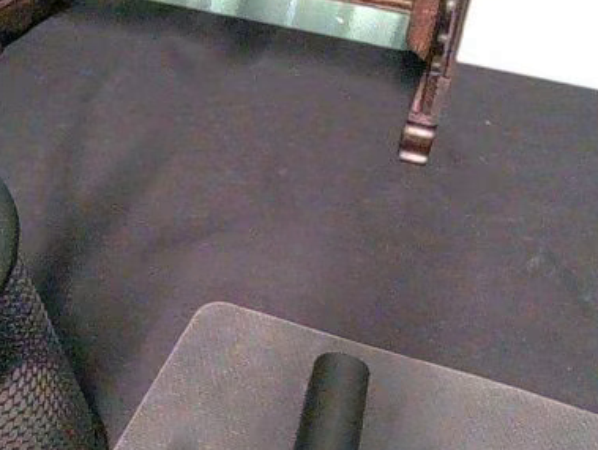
Can you see whether point 147,142 or point 62,29 is farther from the camera?
Answer:
point 62,29
What distance separates point 344,180 from point 147,142?
Answer:
10.0 centimetres
How far away from the viewer does point 578,398 sit?
Answer:
21.2 centimetres
